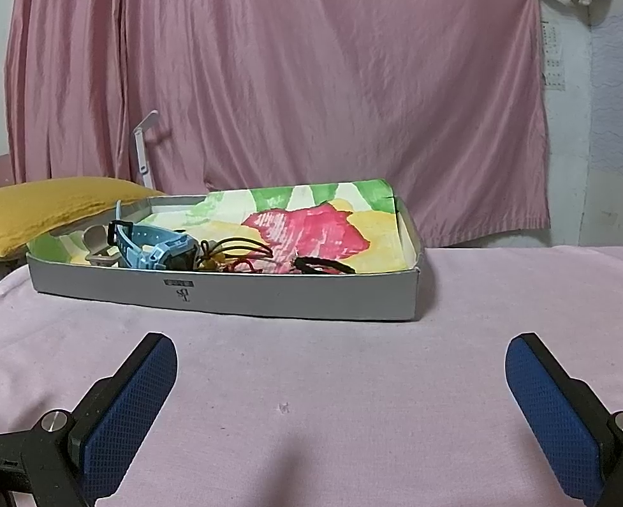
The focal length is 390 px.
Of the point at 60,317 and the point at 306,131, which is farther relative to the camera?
the point at 306,131

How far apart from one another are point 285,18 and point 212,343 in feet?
4.262

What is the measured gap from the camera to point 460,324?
0.249m

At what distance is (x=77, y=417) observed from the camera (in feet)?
0.225

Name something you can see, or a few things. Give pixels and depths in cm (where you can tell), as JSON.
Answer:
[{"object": "light blue watch", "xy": [153, 245]}, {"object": "shallow grey box", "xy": [233, 296], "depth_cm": 26.3}, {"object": "pink-covered table", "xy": [399, 433], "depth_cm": 16.5}]

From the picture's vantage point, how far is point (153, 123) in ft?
4.749

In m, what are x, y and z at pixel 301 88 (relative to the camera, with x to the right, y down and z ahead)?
(-0.039, -0.575, 1.290)

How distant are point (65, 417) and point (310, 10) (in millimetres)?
1396

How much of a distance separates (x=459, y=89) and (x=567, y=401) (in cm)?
134.2

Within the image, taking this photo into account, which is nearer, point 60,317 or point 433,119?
point 60,317

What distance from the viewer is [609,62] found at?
3.155ft

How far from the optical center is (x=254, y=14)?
1219mm

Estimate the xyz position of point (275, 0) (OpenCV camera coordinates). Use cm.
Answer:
(-14.2, -89.3, 118.3)

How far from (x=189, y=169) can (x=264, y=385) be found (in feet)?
4.716

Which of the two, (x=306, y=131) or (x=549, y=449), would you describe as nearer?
(x=549, y=449)

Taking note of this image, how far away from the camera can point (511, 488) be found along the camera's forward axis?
12.4cm

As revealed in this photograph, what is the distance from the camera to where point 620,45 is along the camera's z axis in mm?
866

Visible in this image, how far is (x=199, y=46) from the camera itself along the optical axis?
1297mm
